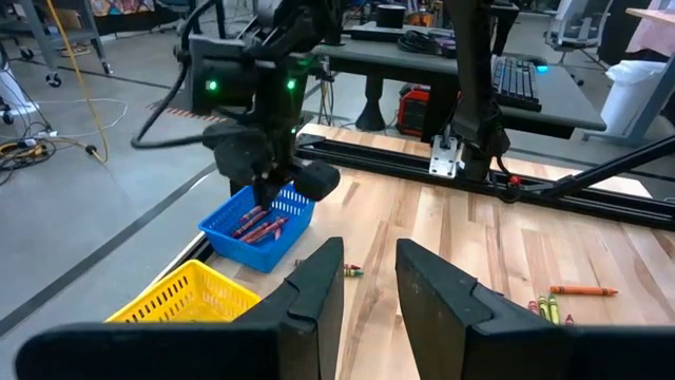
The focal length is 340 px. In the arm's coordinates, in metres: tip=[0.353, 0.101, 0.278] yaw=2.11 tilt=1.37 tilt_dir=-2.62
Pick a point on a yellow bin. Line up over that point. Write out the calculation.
Yellow bin: pixel (195, 296)
Spot straight below the gripper: below the image
Offset right in the image ≈ -0.174 m
Offset up in the image ≈ 0.203 m
Image right, in the arm's axes = (cos(yaw), sin(yaw)) = (cos(2.11), sin(2.11)) = (-0.513, 0.858)
Image up, in the arm's axes = (-sin(yaw), cos(yaw)) = (-0.858, -0.513)
Move = offset right × image right + offset up × image up = -0.174 × (-0.513, 0.858) + 0.203 × (-0.858, -0.513) = (-0.085, -0.253) m
New position = tip + move = (0.353, 0.101) + (-0.085, -0.253) = (0.268, -0.152) m
Length of the move = √((-0.085)² + (-0.253)²) = 0.267 m
Lined up before the move (within 0.02 m)? 0.267 ≥ 0.02, so no
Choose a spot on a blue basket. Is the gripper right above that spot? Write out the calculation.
Blue basket: pixel (258, 254)
Spot straight below the gripper: below the image
Offset right in the image ≈ -0.104 m
Offset up in the image ≈ 0.247 m
Image right, in the arm's axes = (cos(yaw), sin(yaw)) = (cos(2.11), sin(2.11)) = (-0.513, 0.858)
Image up, in the arm's axes = (-sin(yaw), cos(yaw)) = (-0.858, -0.513)
Move = offset right × image right + offset up × image up = -0.104 × (-0.513, 0.858) + 0.247 × (-0.858, -0.513) = (-0.159, -0.216) m
New position = tip + move = (0.353, 0.101) + (-0.159, -0.216) = (0.194, -0.115) m
Length of the move = √((-0.159)² + (-0.216)²) = 0.268 m
Lined up (within 0.02 m)? 0.268 ≥ 0.02, so no
